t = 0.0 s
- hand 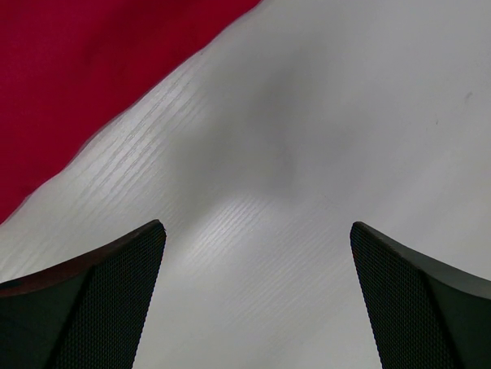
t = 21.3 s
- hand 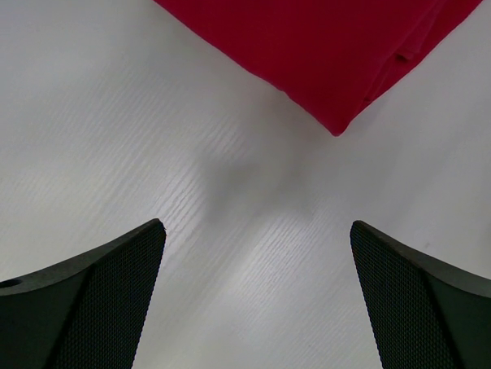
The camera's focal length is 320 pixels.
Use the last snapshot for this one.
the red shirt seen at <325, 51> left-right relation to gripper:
right
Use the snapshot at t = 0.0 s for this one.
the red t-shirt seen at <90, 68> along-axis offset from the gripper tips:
3.2 inches
